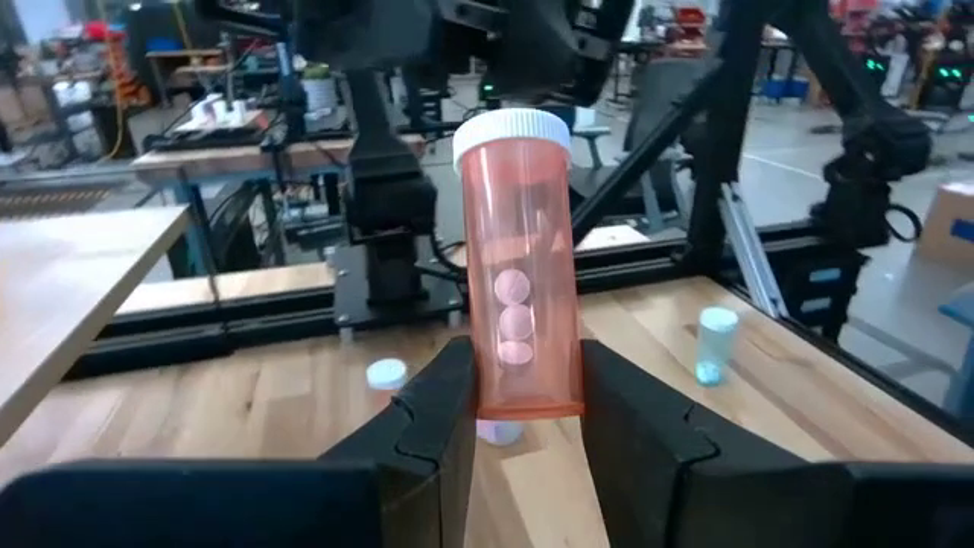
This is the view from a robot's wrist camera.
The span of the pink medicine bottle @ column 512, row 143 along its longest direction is 0.065 meters.
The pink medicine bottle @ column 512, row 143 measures 0.023 meters across.
